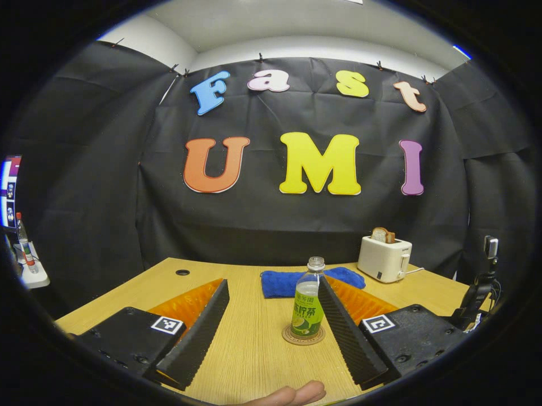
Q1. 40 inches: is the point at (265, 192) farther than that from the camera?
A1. no

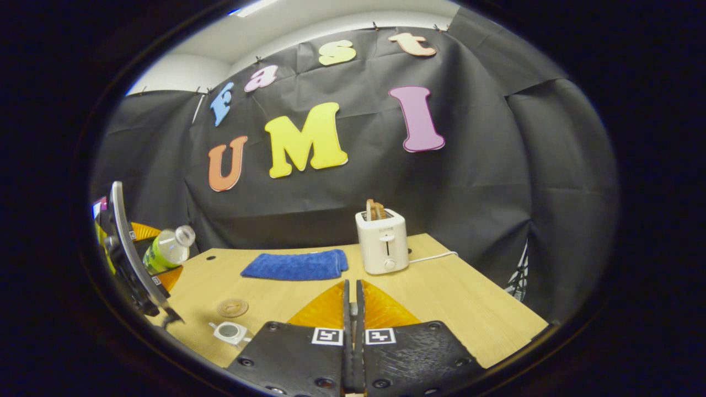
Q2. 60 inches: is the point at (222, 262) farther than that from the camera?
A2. no

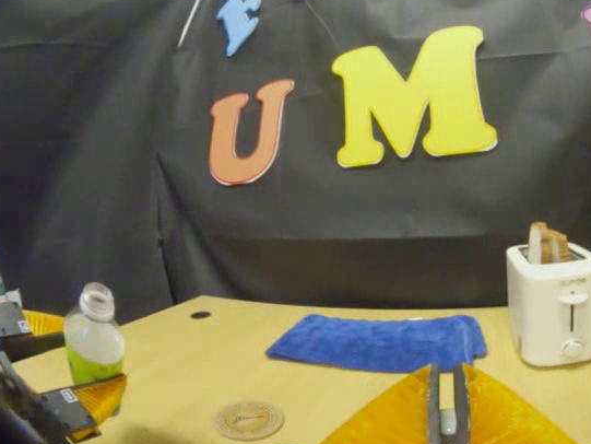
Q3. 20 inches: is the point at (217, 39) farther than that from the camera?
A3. yes

